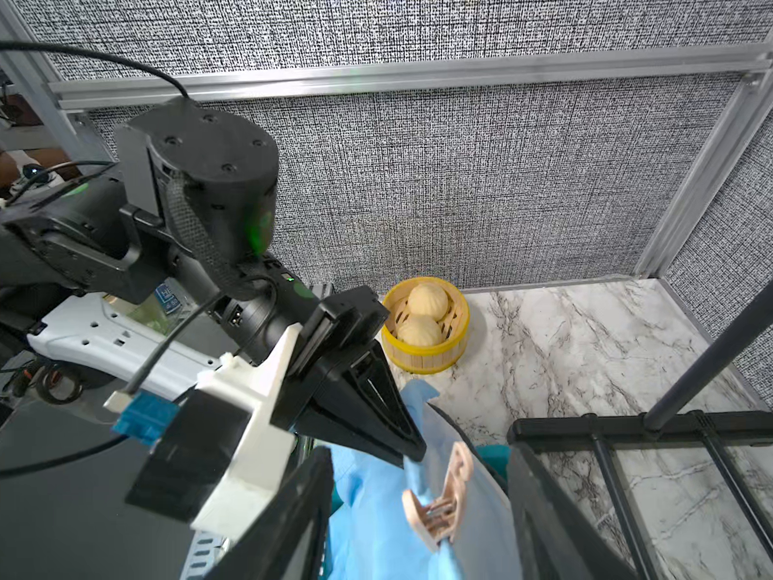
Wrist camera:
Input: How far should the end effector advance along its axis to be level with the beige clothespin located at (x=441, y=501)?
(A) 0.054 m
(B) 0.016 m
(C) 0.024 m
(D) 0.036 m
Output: D
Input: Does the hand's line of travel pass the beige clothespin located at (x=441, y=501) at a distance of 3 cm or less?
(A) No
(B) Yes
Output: A
